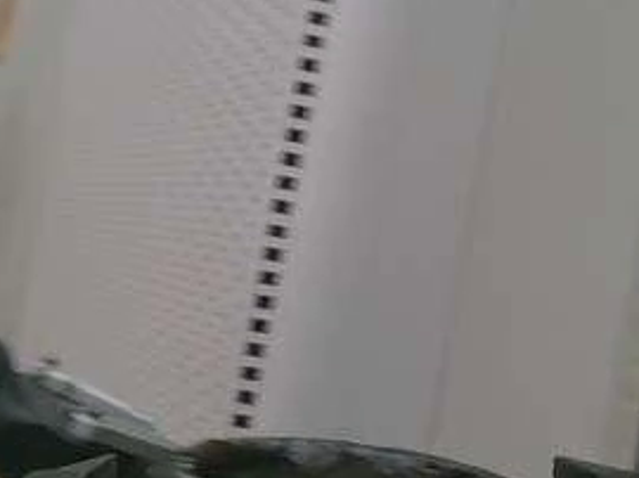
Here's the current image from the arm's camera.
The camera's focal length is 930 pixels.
Input: From where this photo was taken, how far away is the surface at (282,22)? Tell me briefly.
Output: 0.557m or so.
Input: How far does the camera sit from the surface at (268,292)? Answer in a sentence.
Output: The surface at (268,292) sits about 0.524m away.
Input: Roughly how far is the surface at (282,22) from the surface at (230,417) in the actual scene? Tell me briefly.
Output: Estimated: 0.236m.
Input: Guess how far the surface at (266,183) is from the lens. Tell me briefly.
Output: 0.537m, roughly.
Input: how far away is the surface at (275,221) from the camera in this shot
Tell me briefly.
Output: Depth: 0.528m.
Input: The surface at (230,417) — depth? Tell me briefly.
Output: Maybe 0.522m.
Input: Give me the range from the camera to the surface at (221,334). Answer in a sentence.
Output: I'd estimate 0.547m.
Input: Find the distance between the surface at (443,438) and the camera. Answer in a sentence.
Output: That's 0.564m.
